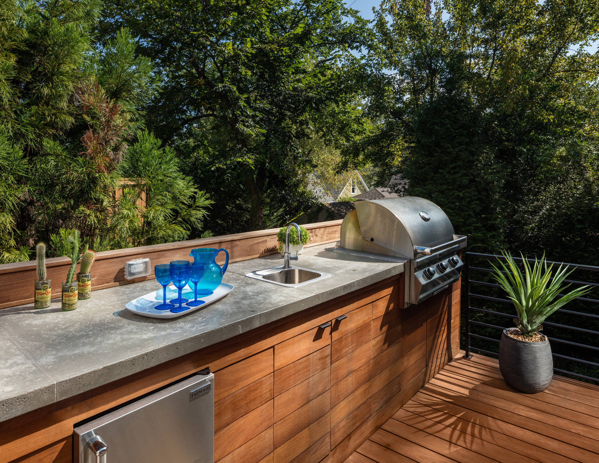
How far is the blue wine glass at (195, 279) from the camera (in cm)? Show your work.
Edge pixels: (199, 262), (195, 306)
Real size ≈ 17.8 cm
Size in pixels = √((199 − 195)² + (306 − 262)²) = 44 px
Focal length ≈ 360 px
Distance = focal length × real size ÷ size in pixels = 360 × 17.8 ÷ 44 = 145.6 cm
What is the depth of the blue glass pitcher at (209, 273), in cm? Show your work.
Edge pixels: (206, 247), (206, 295)
Real size ≈ 20.6 cm
Size in pixels = 295 − 247 = 48 px
Distance = focal length × real size ÷ size in pixels = 360 × 20.6 ÷ 48 = 154.5 cm
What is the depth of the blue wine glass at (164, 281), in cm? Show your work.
Edge pixels: (164, 263), (164, 310)
Real size ≈ 17.7 cm
Size in pixels = 310 − 263 = 47 px
Distance = focal length × real size ÷ size in pixels = 360 × 17.7 ÷ 47 = 135.6 cm
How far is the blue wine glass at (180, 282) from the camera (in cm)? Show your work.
Edge pixels: (179, 263), (179, 312)
Real size ≈ 18.6 cm
Size in pixels = 312 − 263 = 49 px
Distance = focal length × real size ÷ size in pixels = 360 × 18.6 ÷ 49 = 136.7 cm
